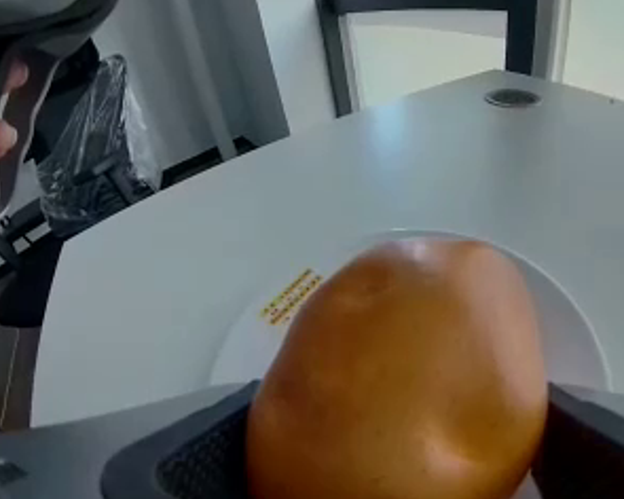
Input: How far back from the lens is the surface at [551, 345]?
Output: about 11.0 cm
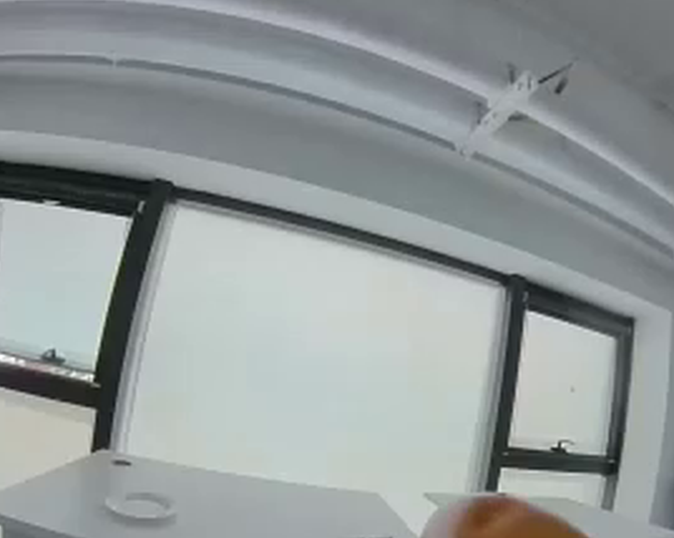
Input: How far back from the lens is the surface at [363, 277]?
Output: about 169.4 cm
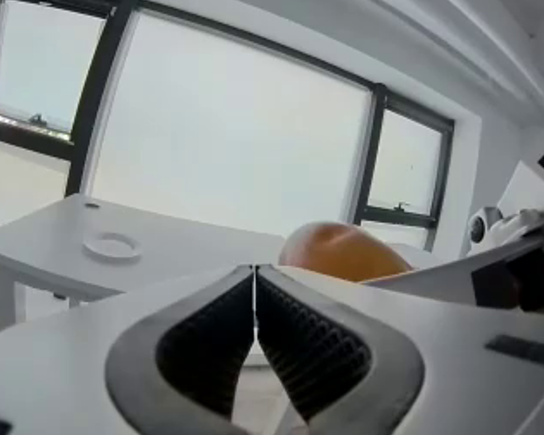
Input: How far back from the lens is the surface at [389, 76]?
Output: about 139.8 cm
